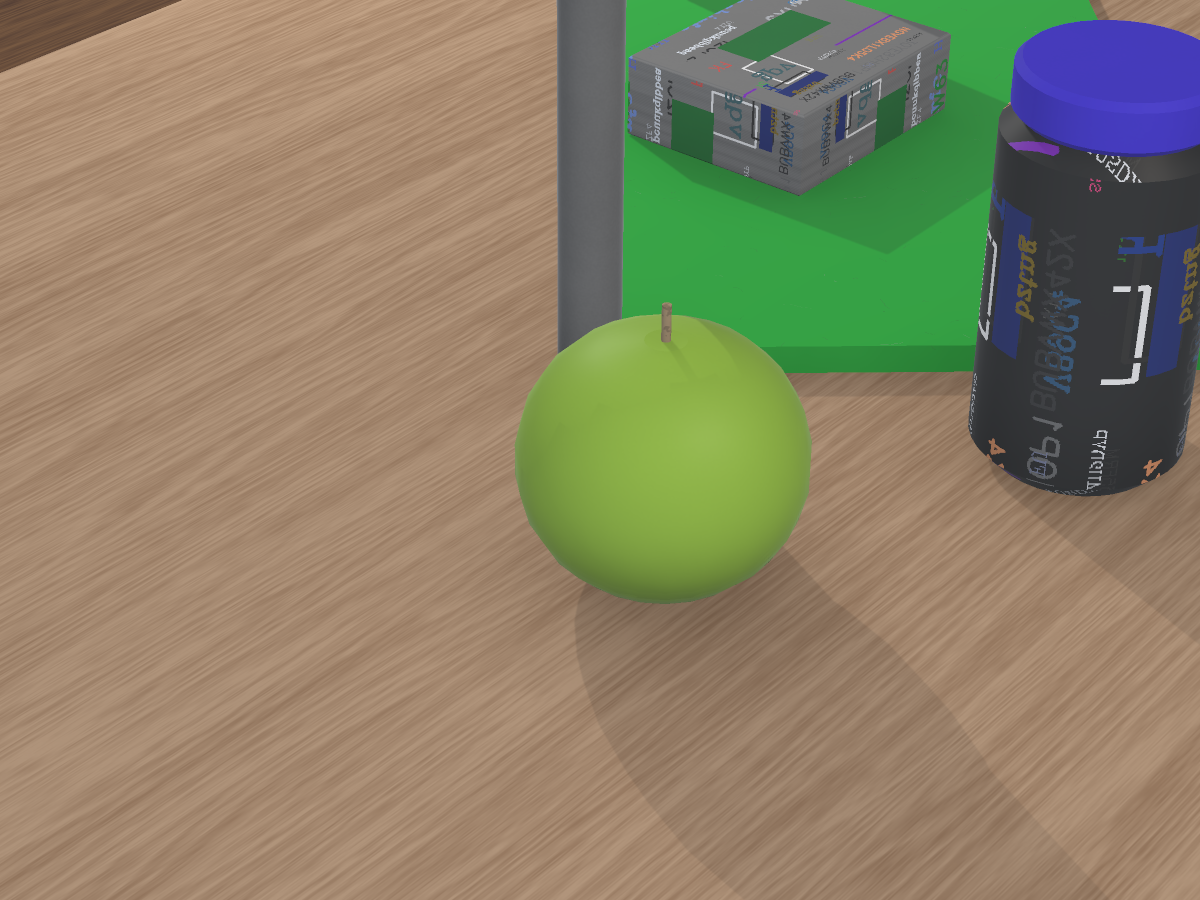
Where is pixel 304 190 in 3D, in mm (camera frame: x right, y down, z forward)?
(-99, -87, 859)

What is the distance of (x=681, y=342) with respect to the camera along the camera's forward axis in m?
0.638

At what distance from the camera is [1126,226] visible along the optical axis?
2.147ft

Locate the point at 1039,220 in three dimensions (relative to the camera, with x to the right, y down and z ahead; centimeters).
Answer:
(11.4, -6.0, 66.3)

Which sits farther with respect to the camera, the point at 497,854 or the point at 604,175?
the point at 604,175

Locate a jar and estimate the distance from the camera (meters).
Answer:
(1092, 261), 0.661 meters

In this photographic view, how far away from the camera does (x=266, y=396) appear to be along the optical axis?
74.8 centimetres

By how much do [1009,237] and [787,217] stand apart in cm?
15.9

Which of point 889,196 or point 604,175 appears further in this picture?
point 889,196

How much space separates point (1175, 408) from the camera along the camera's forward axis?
69.5cm

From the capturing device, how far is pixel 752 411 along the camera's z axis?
0.629 metres

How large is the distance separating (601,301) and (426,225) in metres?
0.121

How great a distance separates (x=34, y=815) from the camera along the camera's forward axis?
1.945 ft

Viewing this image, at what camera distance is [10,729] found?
61.9cm

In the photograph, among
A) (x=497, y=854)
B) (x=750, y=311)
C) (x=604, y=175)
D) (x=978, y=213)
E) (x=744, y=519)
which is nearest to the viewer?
(x=497, y=854)

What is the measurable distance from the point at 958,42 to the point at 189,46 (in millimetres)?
287

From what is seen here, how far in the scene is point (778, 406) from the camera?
2.087 feet

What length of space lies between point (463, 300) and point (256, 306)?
6.4 centimetres
